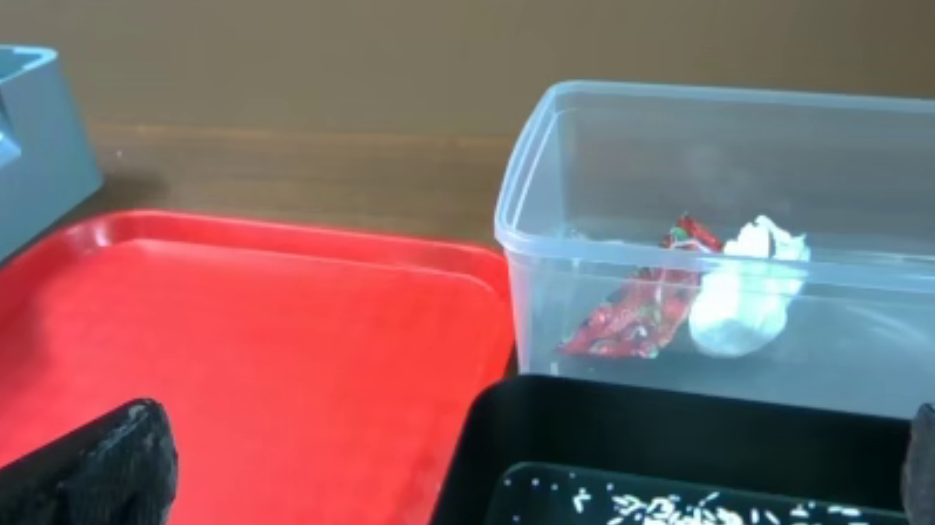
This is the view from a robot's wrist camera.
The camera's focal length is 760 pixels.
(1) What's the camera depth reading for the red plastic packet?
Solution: Maybe 29.9 cm.
